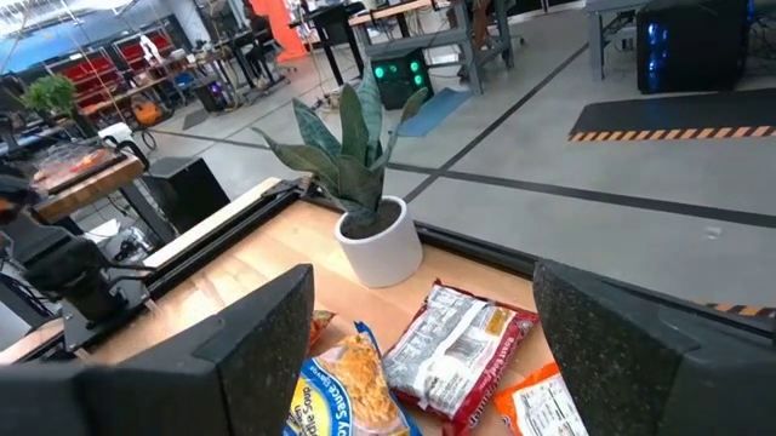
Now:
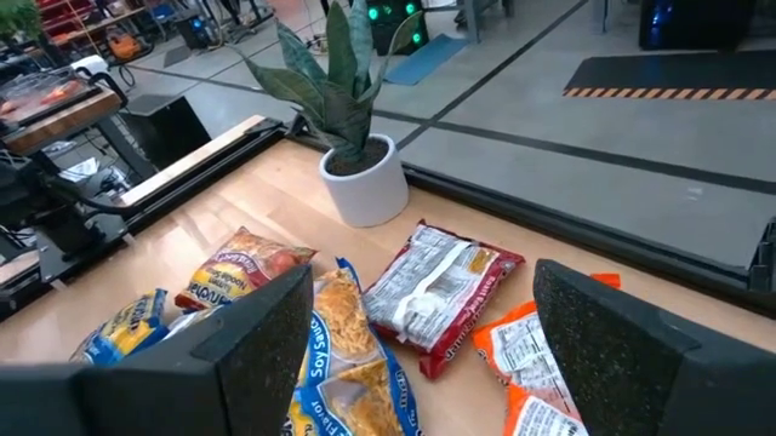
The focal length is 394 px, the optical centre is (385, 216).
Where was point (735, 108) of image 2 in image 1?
[741, 146]
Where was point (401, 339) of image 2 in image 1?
[423, 406]
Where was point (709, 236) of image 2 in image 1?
[734, 276]
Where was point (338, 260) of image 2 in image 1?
[357, 325]
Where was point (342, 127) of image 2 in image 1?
[356, 194]
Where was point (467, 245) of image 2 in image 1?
[483, 305]
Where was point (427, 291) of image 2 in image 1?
[446, 354]
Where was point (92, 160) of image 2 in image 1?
[113, 221]
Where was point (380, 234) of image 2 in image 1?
[396, 295]
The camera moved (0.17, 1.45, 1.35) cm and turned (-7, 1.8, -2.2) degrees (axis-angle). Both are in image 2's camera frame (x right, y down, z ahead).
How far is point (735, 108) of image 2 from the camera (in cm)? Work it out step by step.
Same point in image 1: (741, 146)
Lens distortion: small
With the camera's turn undone = (741, 146) rotated by (7, -1.8, 2.2) degrees = (732, 111)
Disparity in x = 732 - 735 = -3 px, too small to triangulate
Depth by eye ~ 178.8 cm
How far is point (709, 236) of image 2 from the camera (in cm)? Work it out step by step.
Same point in image 1: (734, 276)
Lens distortion: small
With the camera's turn undone = (734, 276) rotated by (7, -1.8, 2.2) degrees = (707, 239)
Disparity in y = 239 - 236 = 3 px, too small to triangulate
Depth by eye ~ 133.6 cm
